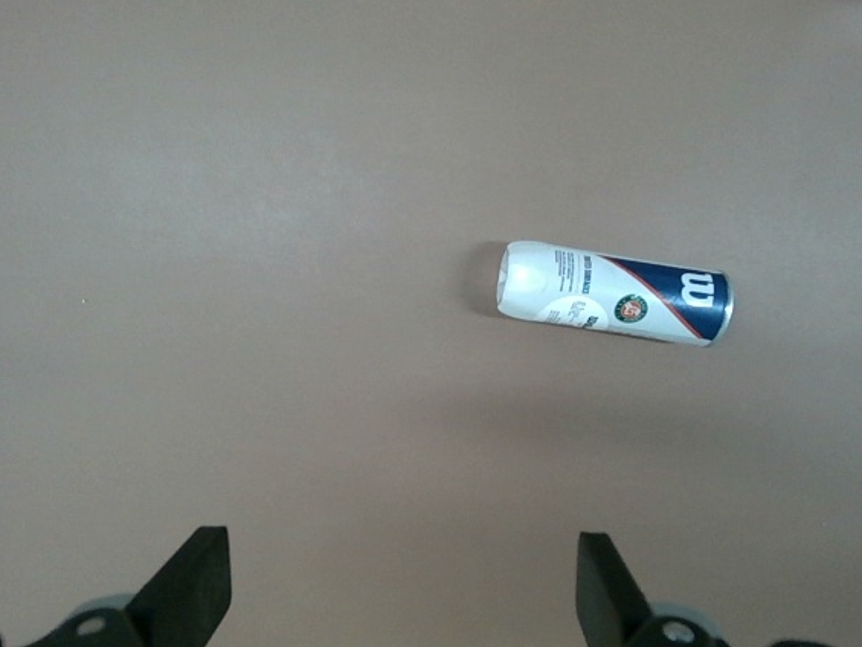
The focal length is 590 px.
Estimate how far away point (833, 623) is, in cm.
67.0
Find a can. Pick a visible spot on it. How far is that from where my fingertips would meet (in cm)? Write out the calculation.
Where the fingertips would meet: pixel (404, 565), depth ≈ 16.4 cm
Can: pixel (550, 283), depth ≈ 54.0 cm
Forward = object depth - fingertip depth = 54.0 - 16.4 = 37.6 cm
Right of the fingertips ≈ 11.0 cm
Down from the fingertips ≈ -11.6 cm
Distance = sqrt(forward^2 + right^2 + down^2) = sqrt(37.6^2 + 11.0^2 + (-11.6)^2) = 40.9 cm
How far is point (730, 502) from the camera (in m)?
0.649
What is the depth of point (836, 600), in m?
0.667
